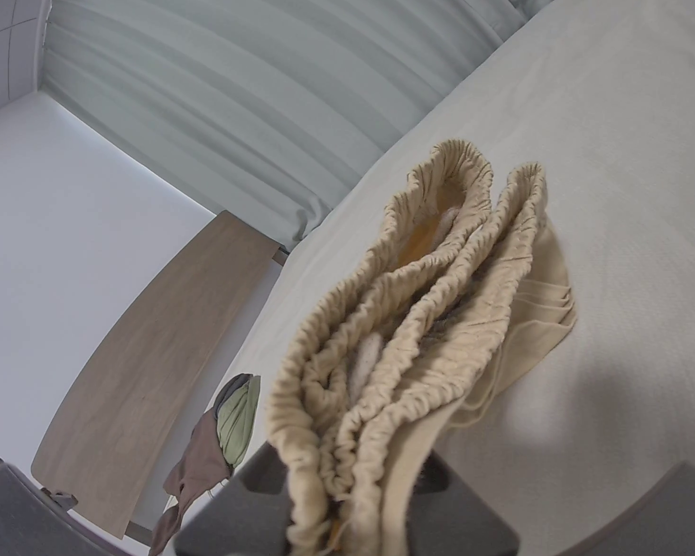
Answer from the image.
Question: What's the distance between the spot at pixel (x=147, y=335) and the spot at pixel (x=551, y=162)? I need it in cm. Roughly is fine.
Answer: 117 centimeters.

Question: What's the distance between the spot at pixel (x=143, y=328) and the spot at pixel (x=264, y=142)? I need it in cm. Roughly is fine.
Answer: 93 centimeters.

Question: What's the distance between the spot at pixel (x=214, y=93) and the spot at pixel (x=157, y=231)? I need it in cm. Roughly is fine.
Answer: 72 centimeters.

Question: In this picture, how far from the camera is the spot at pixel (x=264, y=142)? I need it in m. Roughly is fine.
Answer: 0.99 meters.

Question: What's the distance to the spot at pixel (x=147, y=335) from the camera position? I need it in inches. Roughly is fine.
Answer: 31 inches.

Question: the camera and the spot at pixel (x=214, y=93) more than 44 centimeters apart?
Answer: Yes.

